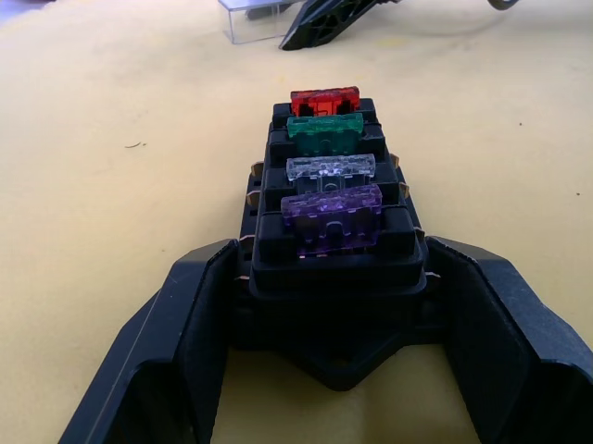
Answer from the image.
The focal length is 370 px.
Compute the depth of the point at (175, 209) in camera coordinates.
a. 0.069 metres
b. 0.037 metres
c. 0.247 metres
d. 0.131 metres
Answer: d
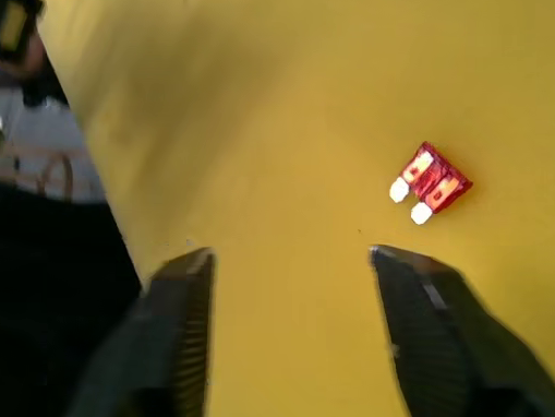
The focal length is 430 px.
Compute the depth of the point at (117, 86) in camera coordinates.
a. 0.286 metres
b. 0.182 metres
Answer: a
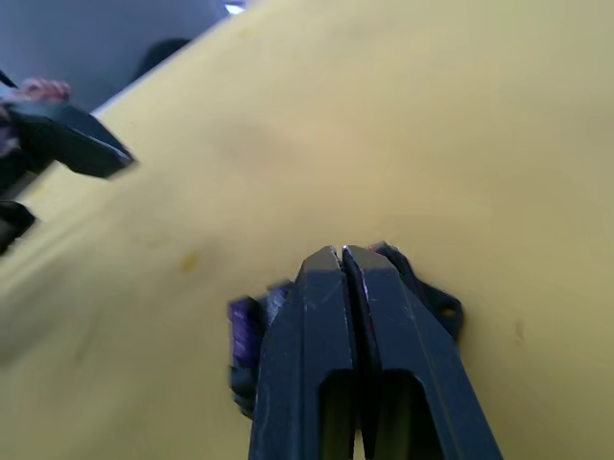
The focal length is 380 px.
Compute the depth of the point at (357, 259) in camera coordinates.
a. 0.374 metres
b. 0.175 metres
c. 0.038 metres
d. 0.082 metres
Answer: d
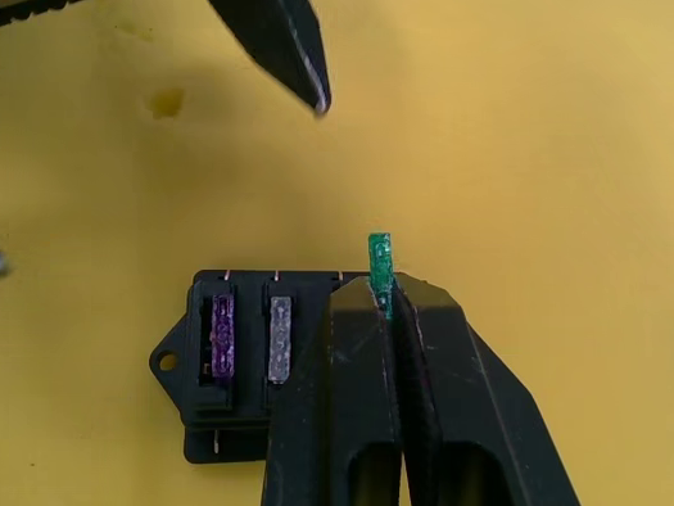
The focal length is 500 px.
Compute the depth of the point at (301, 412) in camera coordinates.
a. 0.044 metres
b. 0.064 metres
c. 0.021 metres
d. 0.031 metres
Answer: b
